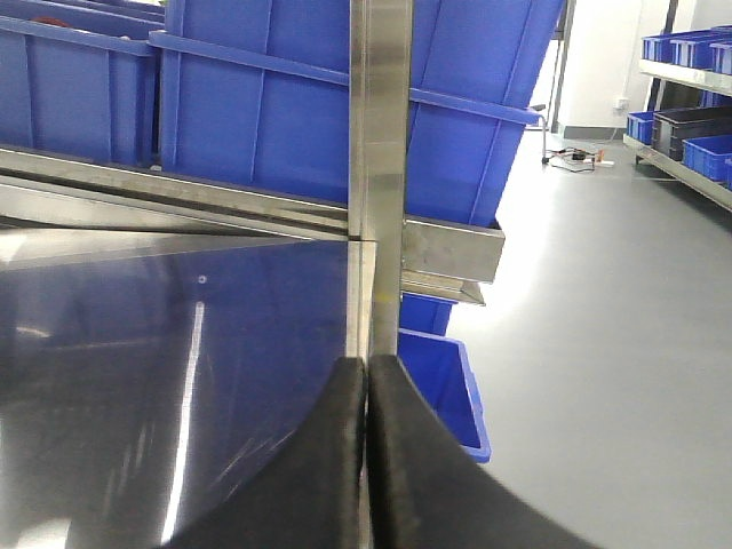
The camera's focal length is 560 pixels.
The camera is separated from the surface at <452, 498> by 68 millimeters.
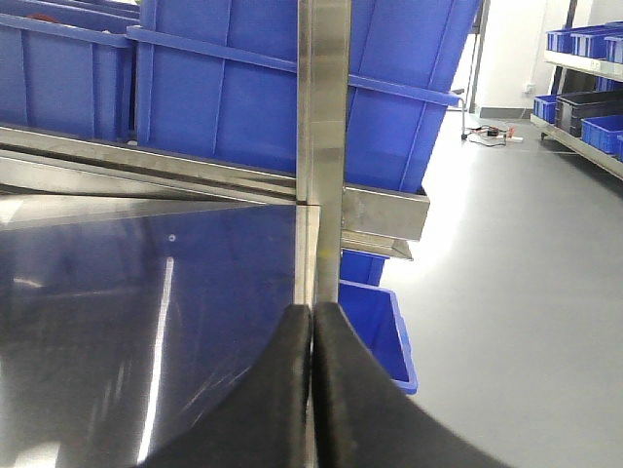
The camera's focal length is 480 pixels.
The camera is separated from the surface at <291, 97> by 703 millimeters.
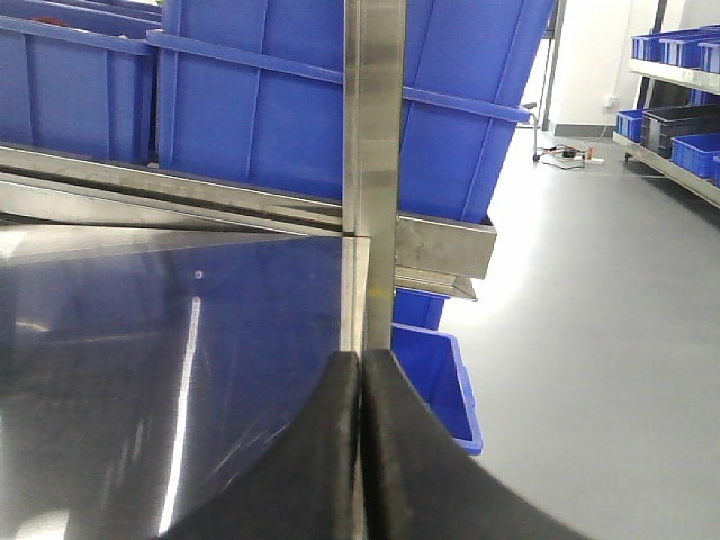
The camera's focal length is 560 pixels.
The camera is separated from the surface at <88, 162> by 701 millimeters.
